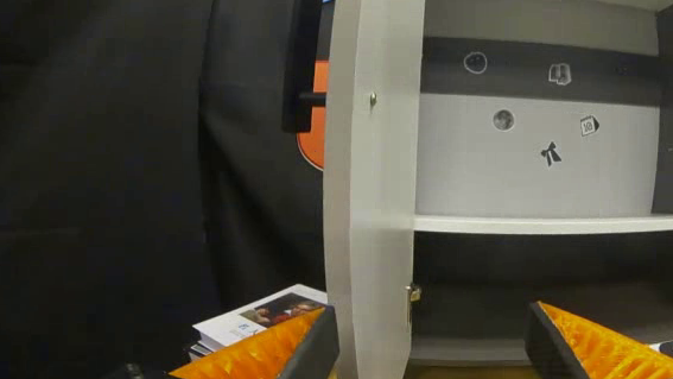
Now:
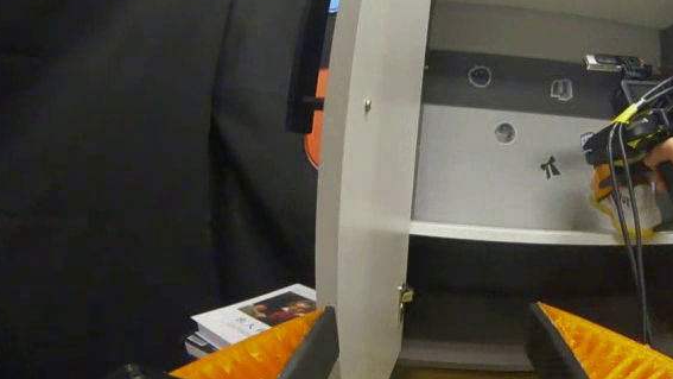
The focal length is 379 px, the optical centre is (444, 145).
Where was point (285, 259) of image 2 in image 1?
[283, 260]
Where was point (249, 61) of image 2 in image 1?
[237, 57]
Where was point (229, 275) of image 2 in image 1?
[227, 279]
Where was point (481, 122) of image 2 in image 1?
[479, 110]
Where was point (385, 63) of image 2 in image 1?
[387, 52]
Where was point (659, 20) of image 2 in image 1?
[655, 3]
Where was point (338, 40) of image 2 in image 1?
[338, 29]
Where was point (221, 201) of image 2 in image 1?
[215, 202]
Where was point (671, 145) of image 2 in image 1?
moved
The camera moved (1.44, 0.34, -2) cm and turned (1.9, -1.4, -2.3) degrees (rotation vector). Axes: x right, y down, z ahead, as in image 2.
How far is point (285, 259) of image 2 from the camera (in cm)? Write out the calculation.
In image 1: (283, 260)
Lens distortion: too large to triangulate
Depth ≈ 90.3 cm
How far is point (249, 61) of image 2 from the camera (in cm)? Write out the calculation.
In image 1: (237, 57)
Lens distortion: too large to triangulate
Depth ≈ 87.6 cm
